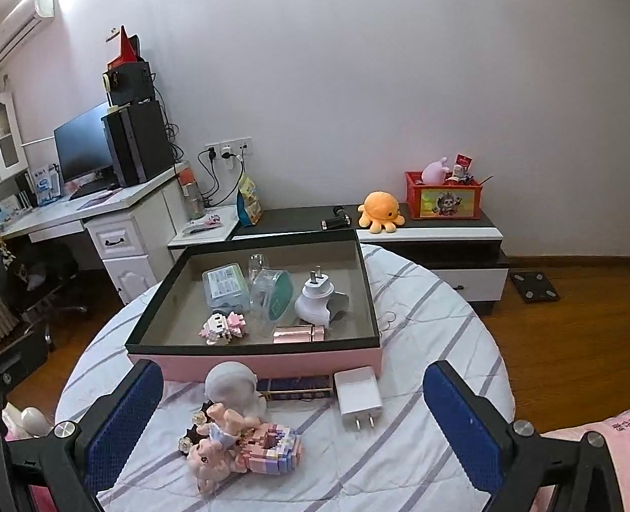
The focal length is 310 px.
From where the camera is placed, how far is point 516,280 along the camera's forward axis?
1461 mm

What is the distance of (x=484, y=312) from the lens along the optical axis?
130.9cm

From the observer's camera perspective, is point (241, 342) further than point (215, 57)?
No

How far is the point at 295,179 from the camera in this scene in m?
1.506

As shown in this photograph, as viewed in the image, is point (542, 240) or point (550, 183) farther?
point (542, 240)

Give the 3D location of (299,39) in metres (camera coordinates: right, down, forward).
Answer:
(-0.049, -0.977, 1.159)

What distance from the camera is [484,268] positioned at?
1.192 m

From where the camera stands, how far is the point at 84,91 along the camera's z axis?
128.6 cm

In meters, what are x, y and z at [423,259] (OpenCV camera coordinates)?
(0.448, 0.011, 1.234)

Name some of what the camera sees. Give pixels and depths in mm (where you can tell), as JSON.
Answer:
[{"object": "clear case", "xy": [225, 286]}, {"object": "white charger", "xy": [359, 398], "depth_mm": 262}, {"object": "pink pig doll", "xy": [209, 455], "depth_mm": 203}, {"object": "low cabinet", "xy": [423, 242], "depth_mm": 1195}, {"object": "copper tube", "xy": [300, 333], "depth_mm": 304}, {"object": "clear jar", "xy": [270, 301]}]

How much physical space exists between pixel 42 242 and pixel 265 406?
1.935m

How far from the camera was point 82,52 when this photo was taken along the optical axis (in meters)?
1.155

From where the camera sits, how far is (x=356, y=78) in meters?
1.235

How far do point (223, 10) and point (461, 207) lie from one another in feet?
4.664

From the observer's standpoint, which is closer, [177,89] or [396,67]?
[396,67]

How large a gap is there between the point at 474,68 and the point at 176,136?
1.515 m

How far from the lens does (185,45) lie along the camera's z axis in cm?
117.9

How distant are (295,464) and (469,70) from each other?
1572 millimetres
